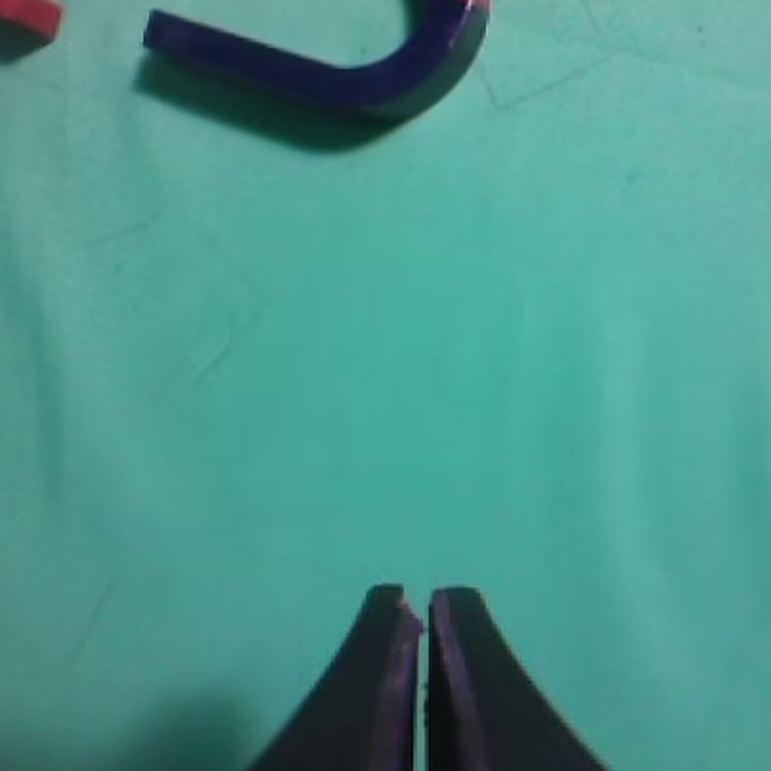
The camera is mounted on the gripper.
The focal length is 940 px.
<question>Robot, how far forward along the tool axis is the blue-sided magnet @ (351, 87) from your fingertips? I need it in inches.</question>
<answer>6.4</answer>
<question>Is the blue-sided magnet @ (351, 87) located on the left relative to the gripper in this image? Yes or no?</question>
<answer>Yes</answer>
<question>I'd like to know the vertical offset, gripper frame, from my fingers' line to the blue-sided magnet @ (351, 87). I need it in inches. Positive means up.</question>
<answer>1.5</answer>
